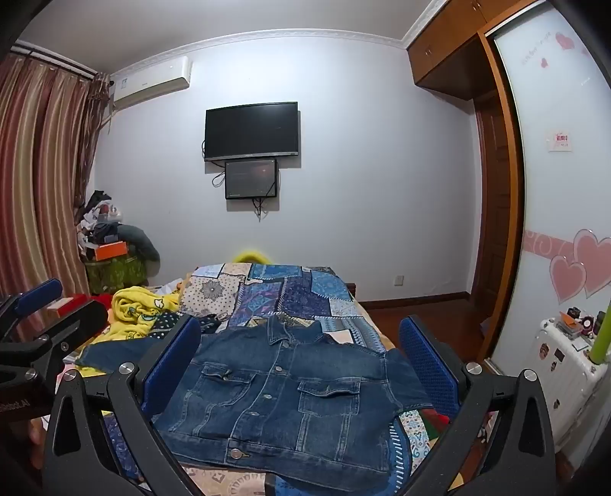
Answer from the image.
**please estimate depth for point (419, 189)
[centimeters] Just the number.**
176.6

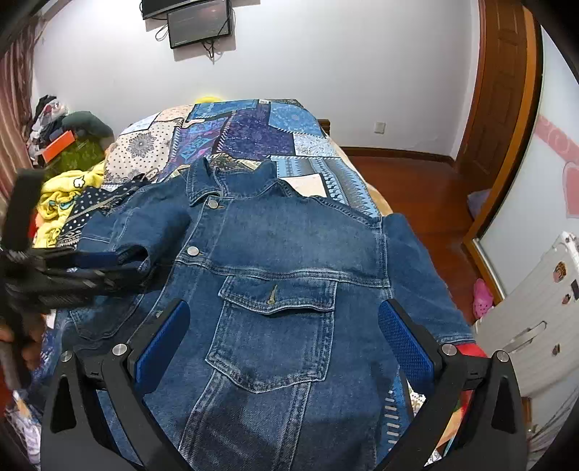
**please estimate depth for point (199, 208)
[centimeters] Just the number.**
35.6

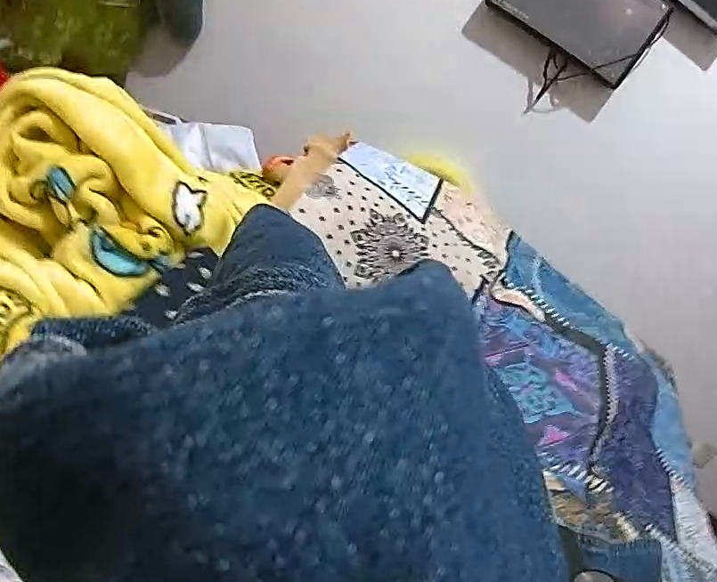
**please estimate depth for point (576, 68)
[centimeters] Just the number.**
126.4

